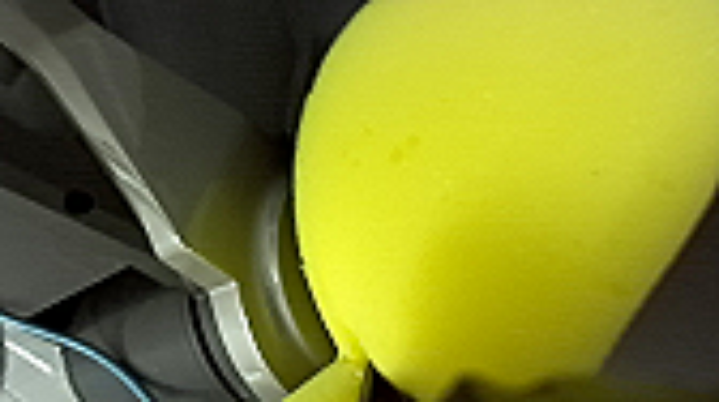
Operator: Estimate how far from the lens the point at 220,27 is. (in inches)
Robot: That's 11.0 inches.
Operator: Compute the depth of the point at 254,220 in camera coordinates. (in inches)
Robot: About 5.8 inches.
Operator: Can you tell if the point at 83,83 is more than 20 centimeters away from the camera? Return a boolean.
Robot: False
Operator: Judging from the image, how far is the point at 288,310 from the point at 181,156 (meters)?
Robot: roughly 0.071 meters
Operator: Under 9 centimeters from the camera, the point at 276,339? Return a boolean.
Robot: False
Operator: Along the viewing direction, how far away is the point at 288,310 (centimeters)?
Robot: The point at 288,310 sits about 14.2 centimeters away.
